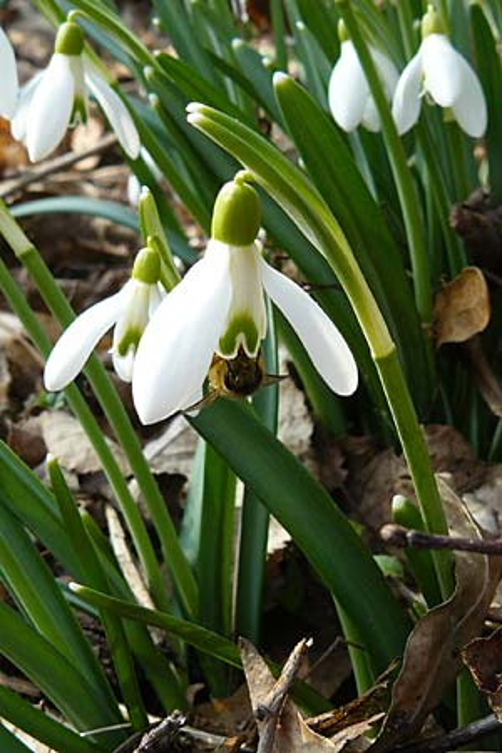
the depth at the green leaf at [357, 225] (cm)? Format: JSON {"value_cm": 35.0}
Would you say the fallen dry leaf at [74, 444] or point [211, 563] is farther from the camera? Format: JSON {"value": "fallen dry leaf at [74, 444]"}
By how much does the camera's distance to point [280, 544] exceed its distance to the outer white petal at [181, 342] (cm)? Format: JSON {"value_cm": 11.4}
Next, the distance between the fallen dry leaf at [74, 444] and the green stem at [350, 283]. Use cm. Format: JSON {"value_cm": 16.8}
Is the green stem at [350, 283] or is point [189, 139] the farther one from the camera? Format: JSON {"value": "point [189, 139]"}
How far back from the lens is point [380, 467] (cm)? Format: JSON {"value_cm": 39.1}
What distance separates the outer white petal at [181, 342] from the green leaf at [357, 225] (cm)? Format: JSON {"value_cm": 10.3}
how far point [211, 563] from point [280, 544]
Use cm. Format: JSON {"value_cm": 3.2}
